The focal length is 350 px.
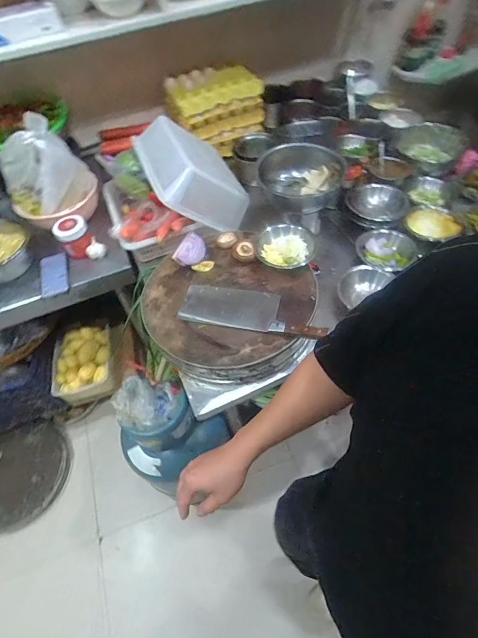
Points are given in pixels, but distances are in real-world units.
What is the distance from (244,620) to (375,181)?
1.484 metres

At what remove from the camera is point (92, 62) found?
1139 mm

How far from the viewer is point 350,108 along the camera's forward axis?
1342 millimetres

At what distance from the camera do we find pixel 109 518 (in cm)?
136.3

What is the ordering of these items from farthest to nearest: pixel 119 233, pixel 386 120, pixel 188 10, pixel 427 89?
pixel 427 89
pixel 386 120
pixel 188 10
pixel 119 233

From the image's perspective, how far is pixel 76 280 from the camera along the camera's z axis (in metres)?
1.038

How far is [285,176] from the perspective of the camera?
1.040 metres

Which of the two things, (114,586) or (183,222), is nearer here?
(183,222)

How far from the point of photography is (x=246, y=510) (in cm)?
128.1

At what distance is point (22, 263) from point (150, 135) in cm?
52.2

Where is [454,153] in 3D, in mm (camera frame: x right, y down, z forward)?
(714, -548, 1173)

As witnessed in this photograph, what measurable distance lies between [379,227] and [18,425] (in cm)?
149.7

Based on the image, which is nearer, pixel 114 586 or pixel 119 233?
pixel 119 233

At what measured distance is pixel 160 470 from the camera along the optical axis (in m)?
0.965

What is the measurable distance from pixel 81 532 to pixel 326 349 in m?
1.367

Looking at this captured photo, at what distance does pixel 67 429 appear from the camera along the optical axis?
1.640 metres

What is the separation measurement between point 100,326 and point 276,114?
3.596 ft

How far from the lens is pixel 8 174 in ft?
3.349

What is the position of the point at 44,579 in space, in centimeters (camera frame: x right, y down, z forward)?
(-71.6, 95.7, 130.3)

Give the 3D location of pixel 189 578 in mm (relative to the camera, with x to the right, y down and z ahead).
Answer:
(-177, 934, 1277)

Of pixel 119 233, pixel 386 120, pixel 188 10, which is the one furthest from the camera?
pixel 386 120

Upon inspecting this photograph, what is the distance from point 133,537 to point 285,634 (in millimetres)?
615

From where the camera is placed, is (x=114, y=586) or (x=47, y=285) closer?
(x=47, y=285)
